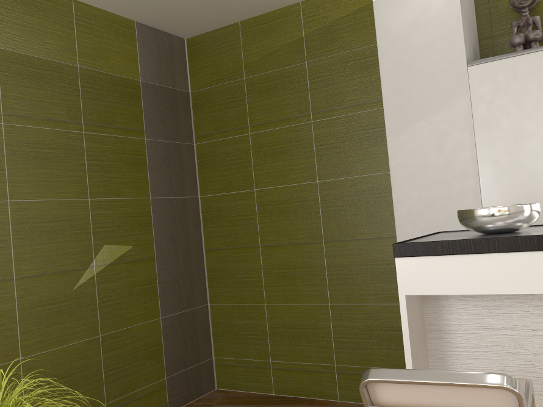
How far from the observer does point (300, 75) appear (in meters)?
3.75

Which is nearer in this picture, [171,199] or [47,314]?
[47,314]

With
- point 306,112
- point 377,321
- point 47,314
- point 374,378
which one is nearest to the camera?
point 374,378

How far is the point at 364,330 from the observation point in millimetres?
3545

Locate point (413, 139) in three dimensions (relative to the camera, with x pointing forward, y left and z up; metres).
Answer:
(3.34, -0.88, 0.40)

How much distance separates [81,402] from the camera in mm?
3184

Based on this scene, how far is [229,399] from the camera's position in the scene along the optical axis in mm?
3928

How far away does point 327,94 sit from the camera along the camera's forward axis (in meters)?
3.65

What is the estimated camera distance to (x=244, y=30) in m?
3.99

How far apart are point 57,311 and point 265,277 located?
4.73 ft

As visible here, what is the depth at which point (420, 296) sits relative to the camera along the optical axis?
2.17 meters

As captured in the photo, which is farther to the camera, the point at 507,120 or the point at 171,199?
the point at 171,199

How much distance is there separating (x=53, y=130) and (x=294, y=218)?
1.65 m

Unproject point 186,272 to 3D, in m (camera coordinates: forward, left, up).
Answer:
(4.05, 0.63, -0.51)

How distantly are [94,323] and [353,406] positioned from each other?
68.0 inches

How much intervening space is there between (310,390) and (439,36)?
248cm

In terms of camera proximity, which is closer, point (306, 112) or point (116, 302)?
point (116, 302)

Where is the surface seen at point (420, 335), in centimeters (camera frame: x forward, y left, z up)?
(212, -59, -52)

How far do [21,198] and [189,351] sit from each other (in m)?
1.68

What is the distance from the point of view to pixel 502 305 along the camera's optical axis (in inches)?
79.7

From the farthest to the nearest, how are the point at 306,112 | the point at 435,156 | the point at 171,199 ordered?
1. the point at 171,199
2. the point at 306,112
3. the point at 435,156

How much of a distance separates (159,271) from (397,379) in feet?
8.86

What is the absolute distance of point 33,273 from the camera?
3.00 metres
